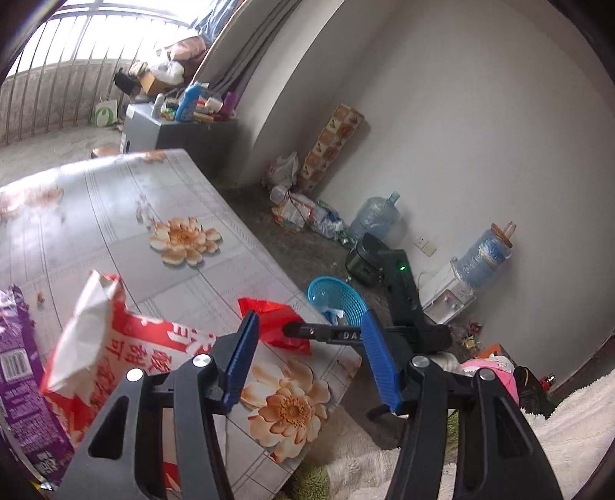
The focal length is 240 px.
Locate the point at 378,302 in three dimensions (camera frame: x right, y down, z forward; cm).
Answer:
(40.8, 25.3, 131.5)

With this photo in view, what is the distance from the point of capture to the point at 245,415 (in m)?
0.188

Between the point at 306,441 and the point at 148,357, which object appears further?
the point at 306,441

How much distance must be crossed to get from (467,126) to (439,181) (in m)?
0.469

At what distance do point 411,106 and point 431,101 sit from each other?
152 mm

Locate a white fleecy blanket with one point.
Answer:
[557,423]

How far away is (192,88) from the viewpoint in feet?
2.349

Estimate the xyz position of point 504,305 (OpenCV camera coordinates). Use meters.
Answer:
(1.581, 0.376, 1.381)

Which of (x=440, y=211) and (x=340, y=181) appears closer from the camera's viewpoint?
(x=440, y=211)

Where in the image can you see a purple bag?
[23,369]

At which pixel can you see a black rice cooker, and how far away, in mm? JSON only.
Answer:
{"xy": [363, 262], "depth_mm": 1275}

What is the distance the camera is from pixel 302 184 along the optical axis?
1674 millimetres

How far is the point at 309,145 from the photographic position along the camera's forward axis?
1592 millimetres

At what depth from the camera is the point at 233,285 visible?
29.9 cm

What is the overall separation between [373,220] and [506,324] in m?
1.483

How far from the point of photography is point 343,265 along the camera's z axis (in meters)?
1.406

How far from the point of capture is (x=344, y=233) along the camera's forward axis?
62.01 inches

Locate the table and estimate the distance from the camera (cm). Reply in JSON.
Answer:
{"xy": [115, 215], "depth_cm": 25.6}

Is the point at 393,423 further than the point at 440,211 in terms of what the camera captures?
No

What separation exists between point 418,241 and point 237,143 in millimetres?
1413

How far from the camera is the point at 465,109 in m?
1.080
